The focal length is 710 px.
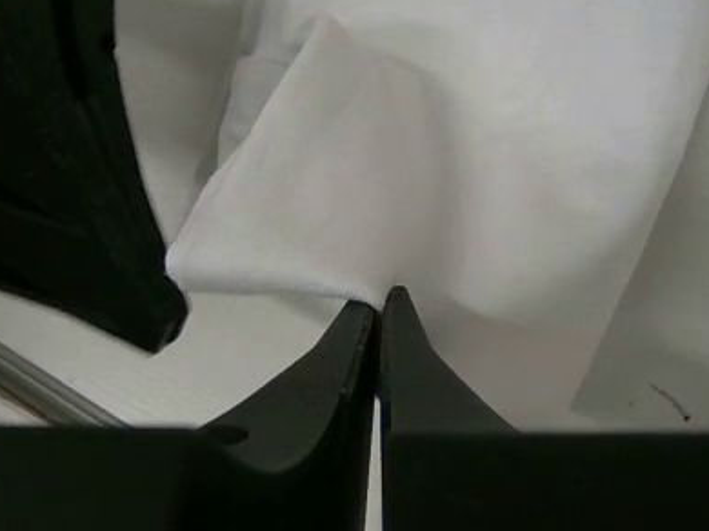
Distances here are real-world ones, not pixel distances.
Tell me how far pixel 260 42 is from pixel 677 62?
0.506 feet

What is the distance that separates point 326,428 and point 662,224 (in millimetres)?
172

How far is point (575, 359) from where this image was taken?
0.242 metres

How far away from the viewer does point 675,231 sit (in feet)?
0.705

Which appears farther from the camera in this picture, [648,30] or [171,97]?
[171,97]

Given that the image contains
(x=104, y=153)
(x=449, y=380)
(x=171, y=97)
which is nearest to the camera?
(x=449, y=380)

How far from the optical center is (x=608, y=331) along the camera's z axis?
236mm

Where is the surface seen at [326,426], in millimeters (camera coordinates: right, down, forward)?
(-3, 18, 80)

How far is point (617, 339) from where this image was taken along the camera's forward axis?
0.769ft

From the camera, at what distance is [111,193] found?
0.186 metres

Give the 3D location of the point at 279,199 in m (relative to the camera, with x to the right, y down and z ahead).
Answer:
(-0.019, -0.017, 0.181)

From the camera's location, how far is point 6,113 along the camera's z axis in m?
0.178

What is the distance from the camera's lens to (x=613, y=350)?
236mm

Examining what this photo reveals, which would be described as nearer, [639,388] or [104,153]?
[104,153]

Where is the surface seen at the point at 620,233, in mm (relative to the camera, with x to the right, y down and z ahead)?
(84, -10, 219)

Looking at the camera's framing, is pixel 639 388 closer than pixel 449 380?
No

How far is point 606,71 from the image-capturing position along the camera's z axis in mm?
211

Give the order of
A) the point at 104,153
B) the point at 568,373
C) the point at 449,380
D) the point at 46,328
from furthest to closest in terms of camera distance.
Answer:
1. the point at 46,328
2. the point at 568,373
3. the point at 104,153
4. the point at 449,380

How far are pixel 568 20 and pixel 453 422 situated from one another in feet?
0.568

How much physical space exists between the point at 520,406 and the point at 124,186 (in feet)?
0.512

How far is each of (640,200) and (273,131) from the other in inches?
4.46

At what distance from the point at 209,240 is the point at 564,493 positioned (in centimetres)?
14.9

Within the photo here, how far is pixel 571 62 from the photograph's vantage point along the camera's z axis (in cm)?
21.6
